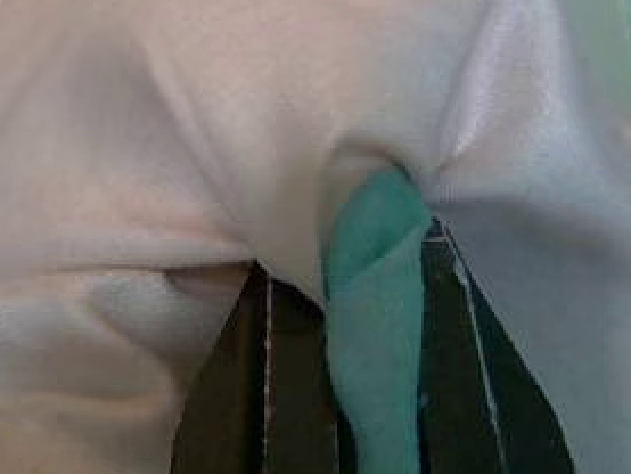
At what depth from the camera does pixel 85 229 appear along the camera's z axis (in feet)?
0.36

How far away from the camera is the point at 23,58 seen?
13.3 centimetres

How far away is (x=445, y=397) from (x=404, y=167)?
1.13 inches

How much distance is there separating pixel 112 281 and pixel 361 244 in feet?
0.11

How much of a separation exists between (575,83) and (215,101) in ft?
0.14

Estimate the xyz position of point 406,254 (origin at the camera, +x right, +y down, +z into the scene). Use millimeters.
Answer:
(8, 1, 84)

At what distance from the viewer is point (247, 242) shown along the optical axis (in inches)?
3.79

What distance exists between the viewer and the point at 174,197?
0.339ft

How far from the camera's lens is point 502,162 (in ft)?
0.34

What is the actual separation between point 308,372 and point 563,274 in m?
0.05

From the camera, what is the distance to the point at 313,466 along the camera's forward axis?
7.0cm

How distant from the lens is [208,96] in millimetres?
100

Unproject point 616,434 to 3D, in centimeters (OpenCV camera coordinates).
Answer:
(3.3, 2.2, 10.8)

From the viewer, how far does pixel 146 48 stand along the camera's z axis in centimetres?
10.8

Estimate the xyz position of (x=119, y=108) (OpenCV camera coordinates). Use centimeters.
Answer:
(-2.3, -1.5, 11.0)

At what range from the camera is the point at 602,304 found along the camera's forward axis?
112 mm

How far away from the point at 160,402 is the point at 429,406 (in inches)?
1.47

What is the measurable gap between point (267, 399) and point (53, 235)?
4.8cm
